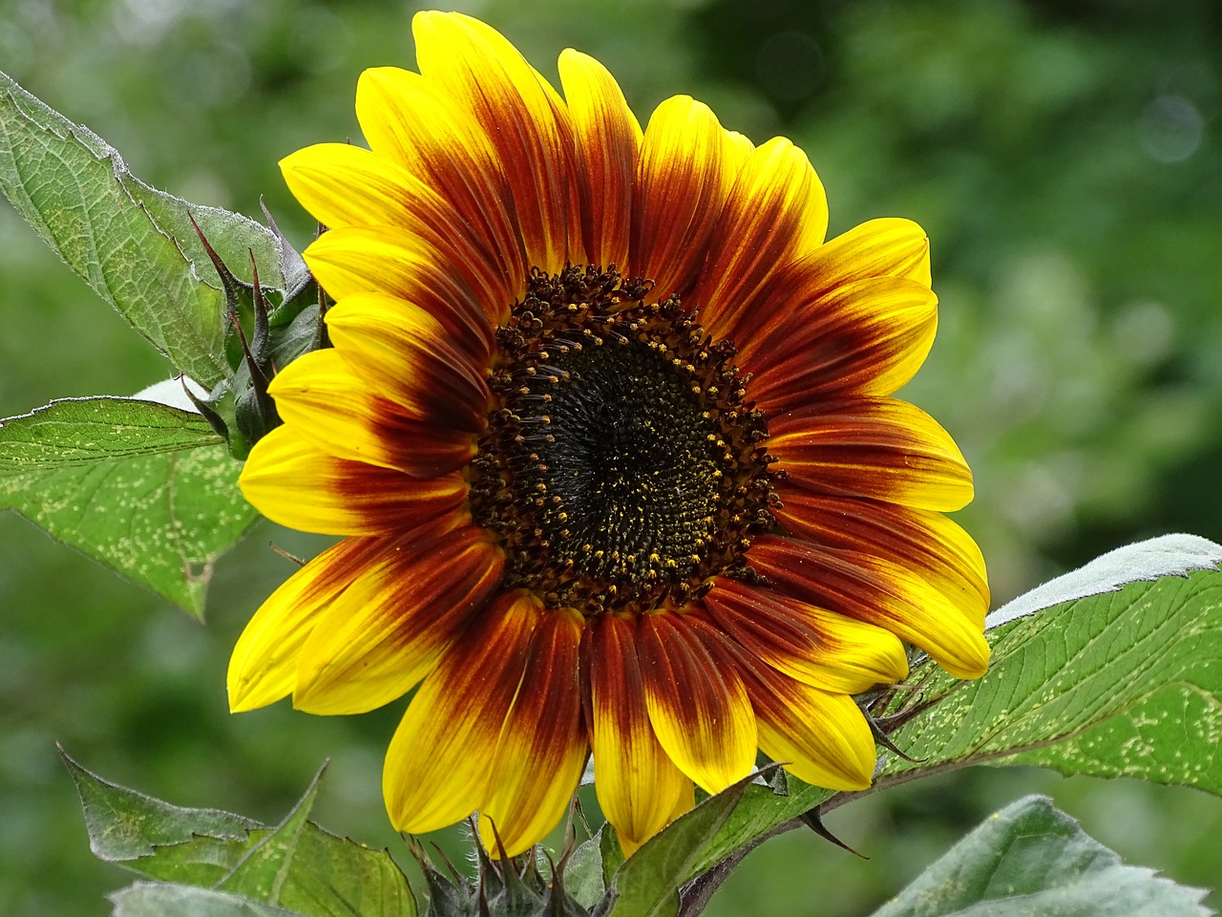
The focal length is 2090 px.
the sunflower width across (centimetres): 11.9
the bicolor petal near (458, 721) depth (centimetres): 27.7
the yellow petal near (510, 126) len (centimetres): 4.0
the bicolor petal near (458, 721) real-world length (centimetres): 3.5
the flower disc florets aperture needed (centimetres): 4.6
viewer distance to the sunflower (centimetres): 32.4
